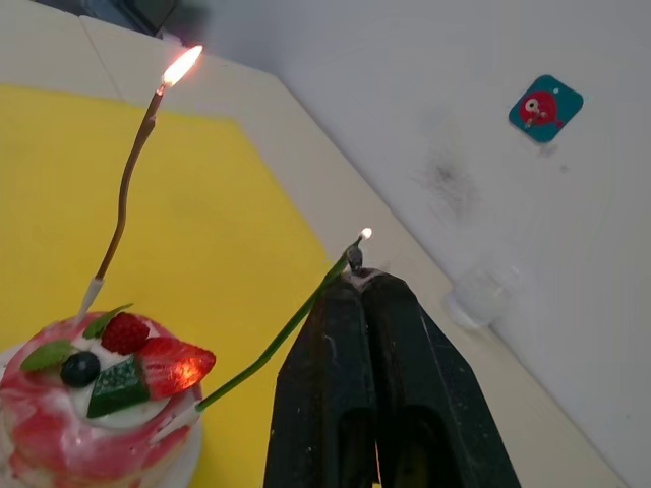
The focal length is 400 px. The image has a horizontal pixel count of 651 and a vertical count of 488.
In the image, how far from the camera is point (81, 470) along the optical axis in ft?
0.515

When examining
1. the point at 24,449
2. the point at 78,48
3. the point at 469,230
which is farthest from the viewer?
the point at 469,230

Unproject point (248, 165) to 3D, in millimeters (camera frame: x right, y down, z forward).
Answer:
(-100, -99, 513)

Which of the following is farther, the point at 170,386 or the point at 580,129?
the point at 580,129

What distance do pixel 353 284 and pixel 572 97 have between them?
588 mm

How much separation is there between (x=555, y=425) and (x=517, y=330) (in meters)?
0.138

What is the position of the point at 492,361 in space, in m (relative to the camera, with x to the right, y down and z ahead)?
(0.238, 0.171, 0.557)

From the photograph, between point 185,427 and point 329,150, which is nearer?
point 185,427

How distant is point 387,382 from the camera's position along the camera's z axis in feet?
0.212

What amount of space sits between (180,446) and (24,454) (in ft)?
0.201

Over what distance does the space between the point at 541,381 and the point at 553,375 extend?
20 mm

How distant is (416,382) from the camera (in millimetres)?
62

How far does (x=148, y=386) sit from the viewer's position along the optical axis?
16.6 cm

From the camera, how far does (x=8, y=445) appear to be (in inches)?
6.50

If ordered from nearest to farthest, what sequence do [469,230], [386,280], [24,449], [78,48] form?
[386,280] → [24,449] → [78,48] → [469,230]

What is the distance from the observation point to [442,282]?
0.616m

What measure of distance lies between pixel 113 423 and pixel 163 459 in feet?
0.091

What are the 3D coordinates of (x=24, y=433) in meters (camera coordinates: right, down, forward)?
(-0.122, 0.078, 0.157)

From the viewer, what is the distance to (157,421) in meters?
0.172

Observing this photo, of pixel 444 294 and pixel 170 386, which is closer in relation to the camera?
pixel 170 386

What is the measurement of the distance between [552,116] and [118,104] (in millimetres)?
564

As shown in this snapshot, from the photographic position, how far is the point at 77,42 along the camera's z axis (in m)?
0.498

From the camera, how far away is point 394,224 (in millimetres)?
654
